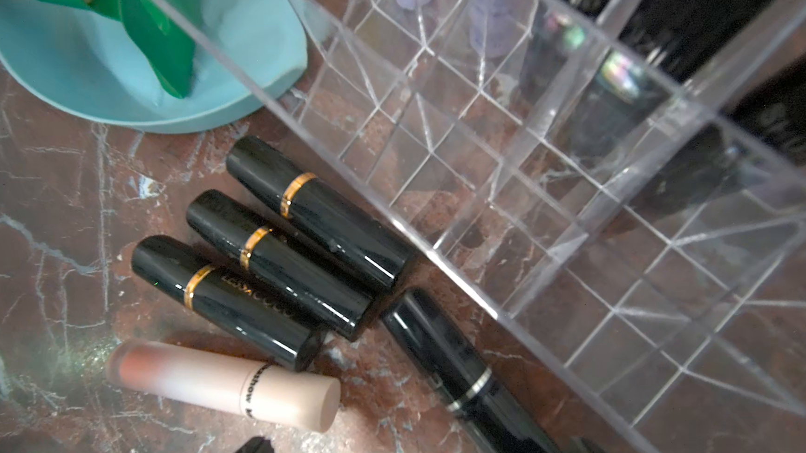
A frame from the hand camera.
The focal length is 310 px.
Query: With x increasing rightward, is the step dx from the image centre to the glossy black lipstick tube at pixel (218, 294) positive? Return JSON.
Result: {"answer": "no"}
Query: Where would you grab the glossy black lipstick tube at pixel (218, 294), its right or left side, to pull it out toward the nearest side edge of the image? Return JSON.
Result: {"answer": "left"}
